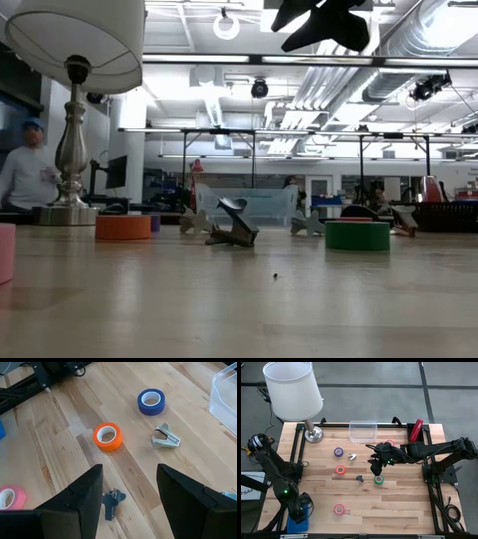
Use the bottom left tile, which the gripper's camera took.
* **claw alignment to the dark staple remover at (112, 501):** Left: 0.017 m / down: 0.151 m.
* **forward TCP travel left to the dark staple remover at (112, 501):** 0.155 m.
